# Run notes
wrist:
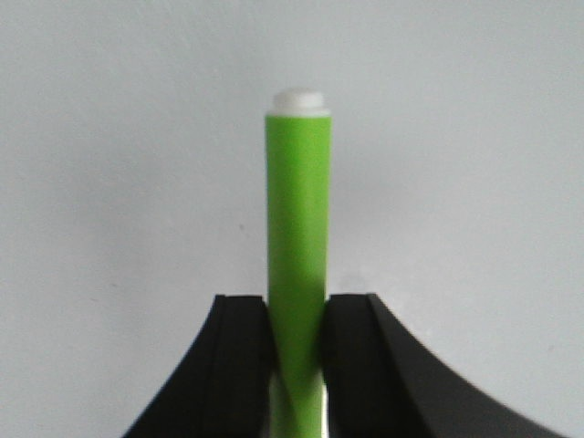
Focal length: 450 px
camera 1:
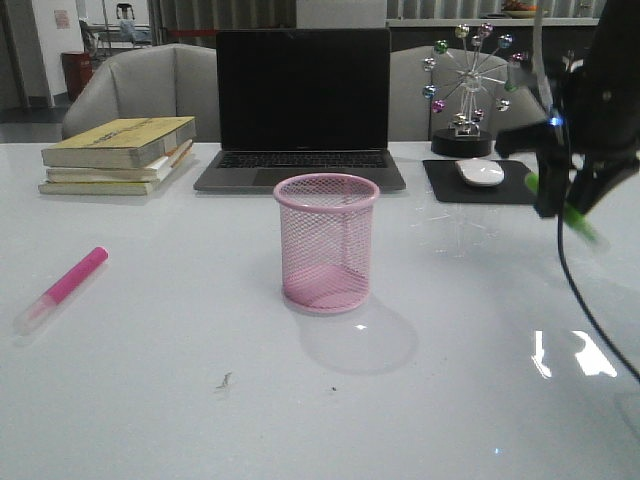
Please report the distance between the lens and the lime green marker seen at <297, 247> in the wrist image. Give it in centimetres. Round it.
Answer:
Roughly 10 cm.
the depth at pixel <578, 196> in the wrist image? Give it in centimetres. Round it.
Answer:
Roughly 19 cm.
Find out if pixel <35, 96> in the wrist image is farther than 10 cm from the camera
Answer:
Yep.
